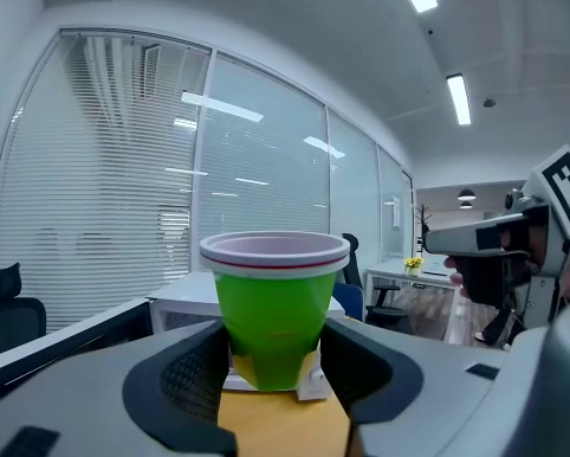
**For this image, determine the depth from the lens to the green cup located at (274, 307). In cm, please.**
Looks like 6.3 cm.

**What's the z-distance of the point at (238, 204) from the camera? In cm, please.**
That's 106.2 cm.

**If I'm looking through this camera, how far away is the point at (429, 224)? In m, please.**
Depth: 3.944 m.

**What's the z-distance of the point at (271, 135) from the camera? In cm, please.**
It's 122.5 cm away.

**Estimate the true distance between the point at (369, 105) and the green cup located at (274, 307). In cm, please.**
Straight line: 331.3 cm.

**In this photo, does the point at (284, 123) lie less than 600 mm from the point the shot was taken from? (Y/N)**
N

